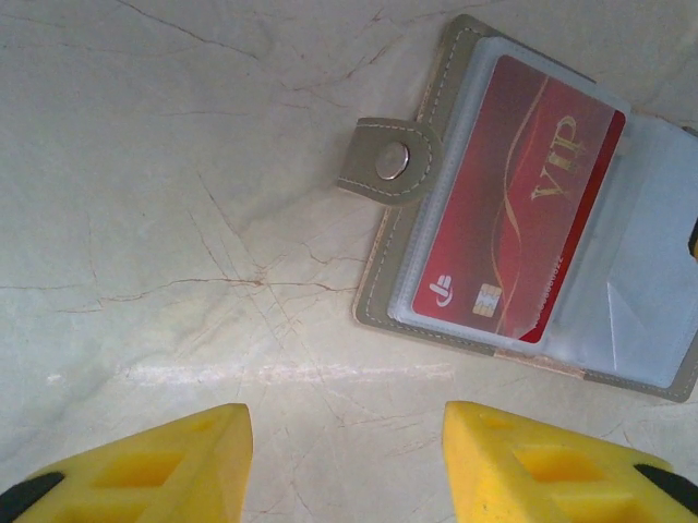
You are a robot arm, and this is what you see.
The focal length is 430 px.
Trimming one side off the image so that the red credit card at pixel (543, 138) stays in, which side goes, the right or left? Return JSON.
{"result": "left"}
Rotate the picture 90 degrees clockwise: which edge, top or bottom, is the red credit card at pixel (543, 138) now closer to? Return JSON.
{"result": "bottom"}
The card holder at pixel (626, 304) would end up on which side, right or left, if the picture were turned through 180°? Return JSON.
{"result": "left"}
